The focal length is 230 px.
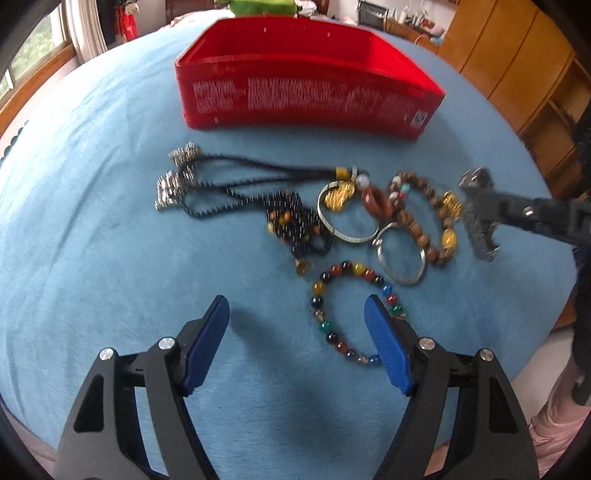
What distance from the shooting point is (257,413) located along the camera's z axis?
9.8cm

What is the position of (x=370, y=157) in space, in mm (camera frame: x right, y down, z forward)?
(64, -74, 181)

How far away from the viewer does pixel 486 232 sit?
9.9 centimetres

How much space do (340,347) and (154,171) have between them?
0.601 feet

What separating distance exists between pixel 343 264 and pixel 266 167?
8.9cm

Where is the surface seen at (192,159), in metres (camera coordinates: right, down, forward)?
(-0.078, -0.062, 0.149)

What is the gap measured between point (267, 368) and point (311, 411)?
0.036 metres

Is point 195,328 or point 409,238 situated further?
point 409,238

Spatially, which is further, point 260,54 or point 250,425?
point 260,54

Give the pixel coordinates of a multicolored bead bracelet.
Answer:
(347, 314)

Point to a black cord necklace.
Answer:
(221, 184)

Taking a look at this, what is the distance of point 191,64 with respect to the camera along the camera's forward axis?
4.47 inches

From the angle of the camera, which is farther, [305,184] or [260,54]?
[260,54]

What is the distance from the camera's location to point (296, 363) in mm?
113

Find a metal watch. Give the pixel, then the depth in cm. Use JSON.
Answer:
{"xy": [478, 214], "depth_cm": 10.2}

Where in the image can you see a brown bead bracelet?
(424, 218)

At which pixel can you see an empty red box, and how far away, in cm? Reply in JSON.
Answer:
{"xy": [306, 96], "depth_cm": 15.8}

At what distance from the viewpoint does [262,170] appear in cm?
16.0

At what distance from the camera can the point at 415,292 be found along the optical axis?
0.140 meters

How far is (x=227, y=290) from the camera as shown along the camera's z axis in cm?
12.4

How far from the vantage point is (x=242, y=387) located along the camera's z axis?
0.340ft

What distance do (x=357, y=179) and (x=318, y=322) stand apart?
0.103 meters
